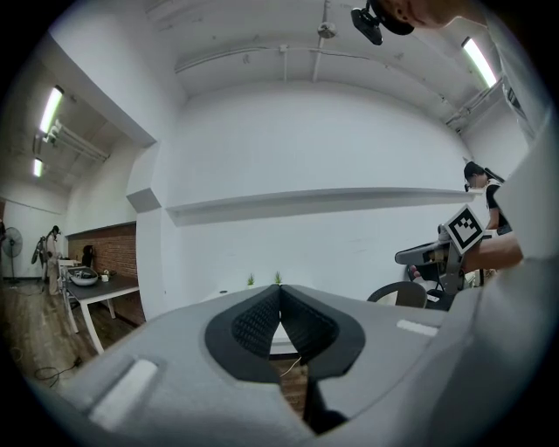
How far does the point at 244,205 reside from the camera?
1142mm

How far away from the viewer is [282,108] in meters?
1.135

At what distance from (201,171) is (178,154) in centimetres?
43.4

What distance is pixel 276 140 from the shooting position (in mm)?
1060

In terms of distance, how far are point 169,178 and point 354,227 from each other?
181.1 cm

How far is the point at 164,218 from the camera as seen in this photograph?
3.230 feet

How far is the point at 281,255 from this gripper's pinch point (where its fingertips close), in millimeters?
980

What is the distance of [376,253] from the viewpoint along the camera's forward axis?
1041mm

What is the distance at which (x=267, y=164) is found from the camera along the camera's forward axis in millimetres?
1020

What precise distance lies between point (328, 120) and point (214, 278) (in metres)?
1.865

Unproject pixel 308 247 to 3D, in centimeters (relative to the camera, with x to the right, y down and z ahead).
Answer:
(24.6, 21.4, 106.9)

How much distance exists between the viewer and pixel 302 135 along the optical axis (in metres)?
1.065

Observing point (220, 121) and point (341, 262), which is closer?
point (341, 262)

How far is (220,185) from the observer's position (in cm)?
100.1

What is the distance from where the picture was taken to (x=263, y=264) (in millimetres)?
1055

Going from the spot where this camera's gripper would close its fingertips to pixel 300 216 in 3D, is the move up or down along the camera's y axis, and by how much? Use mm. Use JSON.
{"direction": "up", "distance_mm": 95}

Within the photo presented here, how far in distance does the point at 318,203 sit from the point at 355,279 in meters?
0.758

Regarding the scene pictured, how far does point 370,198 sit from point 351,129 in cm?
73.1

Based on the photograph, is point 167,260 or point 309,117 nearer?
point 167,260

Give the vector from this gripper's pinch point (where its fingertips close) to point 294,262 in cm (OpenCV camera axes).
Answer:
(12.1, 28.1, 94.2)

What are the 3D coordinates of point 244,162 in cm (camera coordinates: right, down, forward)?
(-29.2, -49.4, 102.9)

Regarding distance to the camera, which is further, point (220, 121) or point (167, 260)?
point (220, 121)

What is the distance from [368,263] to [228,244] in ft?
4.120

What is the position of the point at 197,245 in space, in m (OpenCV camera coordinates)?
(-0.750, 0.222, 1.095)

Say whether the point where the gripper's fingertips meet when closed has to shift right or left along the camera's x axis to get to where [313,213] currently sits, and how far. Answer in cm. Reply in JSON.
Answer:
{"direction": "right", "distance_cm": 28.6}
